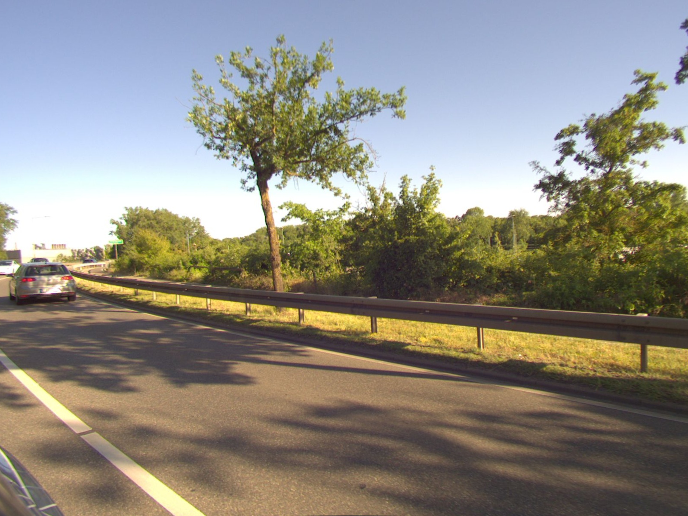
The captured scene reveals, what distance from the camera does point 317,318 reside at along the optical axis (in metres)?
9.68

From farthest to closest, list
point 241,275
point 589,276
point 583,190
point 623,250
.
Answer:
point 241,275, point 583,190, point 623,250, point 589,276

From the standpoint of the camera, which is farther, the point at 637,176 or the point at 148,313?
the point at 637,176

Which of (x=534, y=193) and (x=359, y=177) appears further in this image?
(x=534, y=193)

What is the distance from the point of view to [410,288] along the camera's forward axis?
11.3 meters

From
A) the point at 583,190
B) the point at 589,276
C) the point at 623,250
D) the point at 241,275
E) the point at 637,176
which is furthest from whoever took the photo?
the point at 241,275

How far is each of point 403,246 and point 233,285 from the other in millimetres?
9249

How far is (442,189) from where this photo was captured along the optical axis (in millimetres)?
11132

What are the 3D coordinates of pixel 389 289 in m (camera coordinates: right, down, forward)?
(1.25, 0.84, 11.69)

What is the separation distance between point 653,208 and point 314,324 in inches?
490

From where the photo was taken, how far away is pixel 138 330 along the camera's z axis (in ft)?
32.1

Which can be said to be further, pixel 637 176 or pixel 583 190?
pixel 583 190

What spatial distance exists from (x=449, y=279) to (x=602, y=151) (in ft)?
19.2

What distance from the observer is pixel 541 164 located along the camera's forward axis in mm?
14318

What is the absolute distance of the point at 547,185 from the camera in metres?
14.9

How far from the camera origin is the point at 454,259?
11.7m

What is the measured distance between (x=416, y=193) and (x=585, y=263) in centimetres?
441

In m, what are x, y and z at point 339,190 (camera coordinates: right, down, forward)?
(-0.15, -1.99, 12.94)

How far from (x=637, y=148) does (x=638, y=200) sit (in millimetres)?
2041

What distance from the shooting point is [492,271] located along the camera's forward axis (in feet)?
38.8

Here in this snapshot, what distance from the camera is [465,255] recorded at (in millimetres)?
11339

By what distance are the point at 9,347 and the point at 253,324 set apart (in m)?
4.35

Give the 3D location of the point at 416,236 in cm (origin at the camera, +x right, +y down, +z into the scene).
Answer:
(200, -59, 1183)
